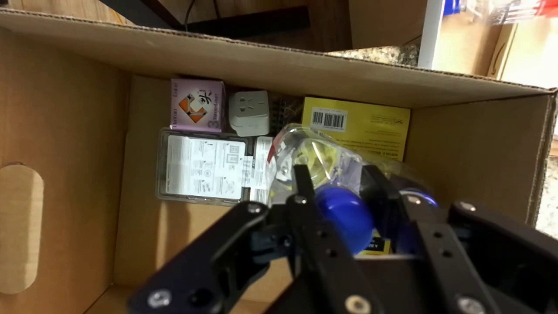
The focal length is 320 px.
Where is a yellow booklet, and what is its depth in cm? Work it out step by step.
Position in the image: (367, 127)
Edge pixels: (302, 119), (406, 135)
Apparent size = √((406 − 302)² + (135 − 119)²) = 105 px
Actual size ≈ 13.8 cm
Distance from the camera = focal length × actual size / apparent size = 320 × 13.8 / 105 = 42.1 cm
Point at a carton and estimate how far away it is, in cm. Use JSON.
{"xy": [92, 232], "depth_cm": 39.2}
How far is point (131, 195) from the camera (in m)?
0.453
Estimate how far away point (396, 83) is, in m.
0.252
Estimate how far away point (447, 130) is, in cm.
32.7
